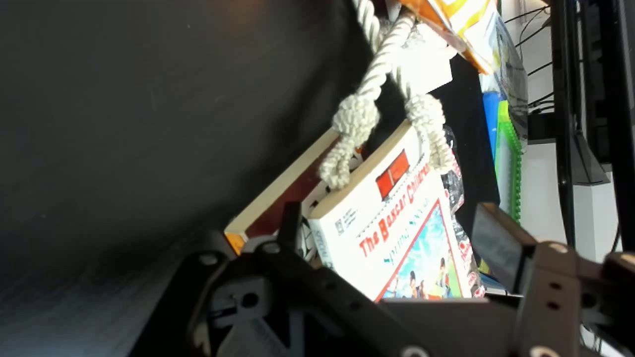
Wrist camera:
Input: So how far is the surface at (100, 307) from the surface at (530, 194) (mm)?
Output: 1082 mm
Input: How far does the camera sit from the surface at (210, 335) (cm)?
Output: It's roughly 9.4 cm from the lens.
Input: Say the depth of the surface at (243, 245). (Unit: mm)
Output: Roughly 154 mm.
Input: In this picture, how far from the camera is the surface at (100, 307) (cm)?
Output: Roughly 12.1 cm from the viewpoint.
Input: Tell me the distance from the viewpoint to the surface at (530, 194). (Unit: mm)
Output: 990 mm or so.
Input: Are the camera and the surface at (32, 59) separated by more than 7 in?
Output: No
